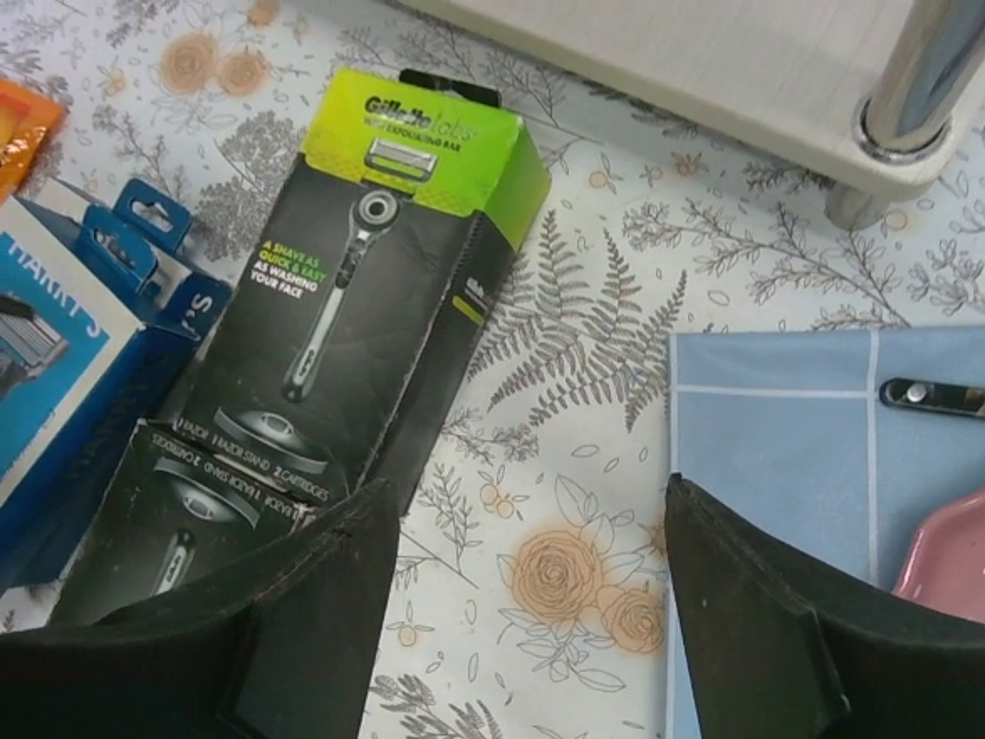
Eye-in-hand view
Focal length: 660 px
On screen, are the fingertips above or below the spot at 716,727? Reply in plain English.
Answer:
The fingertips appear above the spot at 716,727 in the camera image.
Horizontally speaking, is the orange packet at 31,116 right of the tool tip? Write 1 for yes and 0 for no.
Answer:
0
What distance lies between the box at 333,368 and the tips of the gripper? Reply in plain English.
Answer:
It measures 15.8 cm.
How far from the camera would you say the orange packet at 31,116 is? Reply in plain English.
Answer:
The depth is 40.2 cm.
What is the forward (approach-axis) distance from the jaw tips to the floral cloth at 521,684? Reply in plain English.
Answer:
The floral cloth at 521,684 is 1.4 cm ahead.
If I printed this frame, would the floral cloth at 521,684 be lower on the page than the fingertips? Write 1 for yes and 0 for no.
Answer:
1.
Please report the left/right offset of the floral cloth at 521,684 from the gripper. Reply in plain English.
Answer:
It's 0.6 cm to the left.
